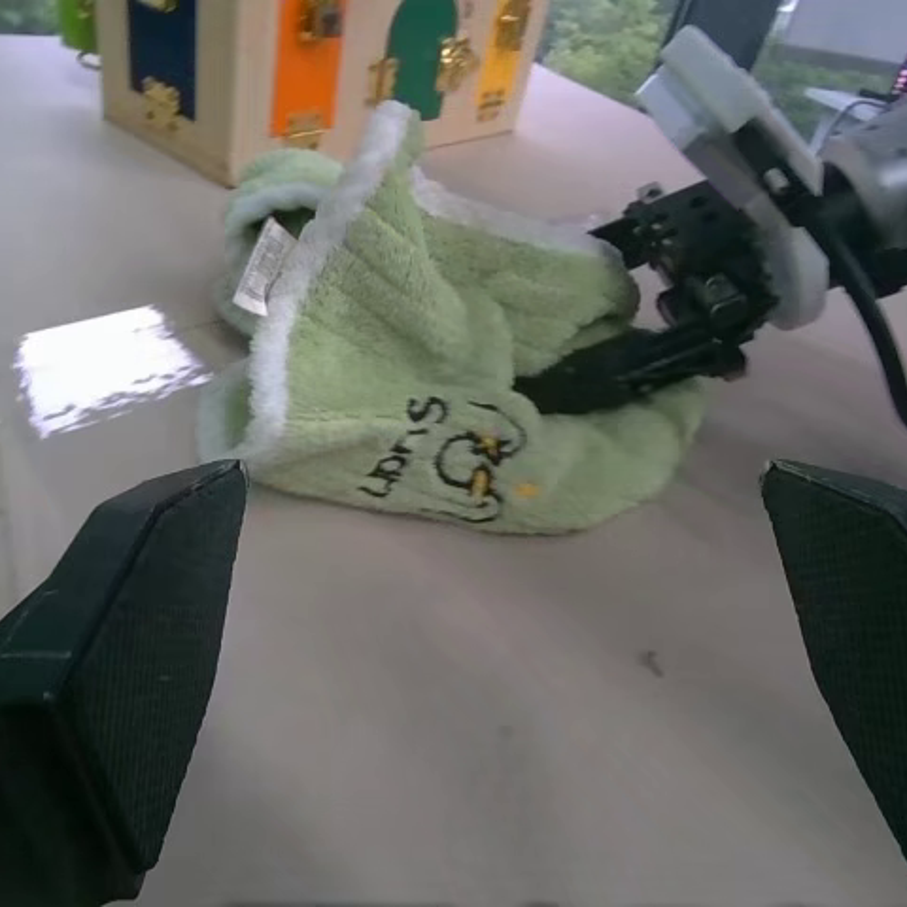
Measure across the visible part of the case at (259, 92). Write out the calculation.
Actual size ≈ 28.0 cm
Endpoints: (104, 92), (522, 92)
Apparent size = 522 − 104 = 418 px
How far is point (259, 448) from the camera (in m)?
0.212
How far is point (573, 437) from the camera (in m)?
0.266
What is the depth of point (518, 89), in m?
0.538
